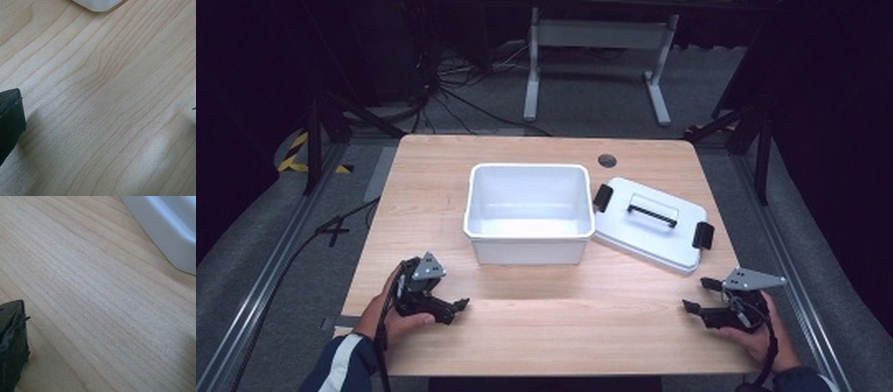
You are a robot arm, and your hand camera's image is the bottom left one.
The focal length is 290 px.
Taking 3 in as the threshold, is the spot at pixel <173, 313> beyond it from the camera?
yes
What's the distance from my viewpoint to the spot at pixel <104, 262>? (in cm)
12.9 cm
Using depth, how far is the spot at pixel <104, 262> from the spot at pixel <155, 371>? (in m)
0.052 m
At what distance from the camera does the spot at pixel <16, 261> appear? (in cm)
12.8 cm
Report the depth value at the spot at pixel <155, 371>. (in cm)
10.4 cm
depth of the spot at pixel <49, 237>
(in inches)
5.3 in
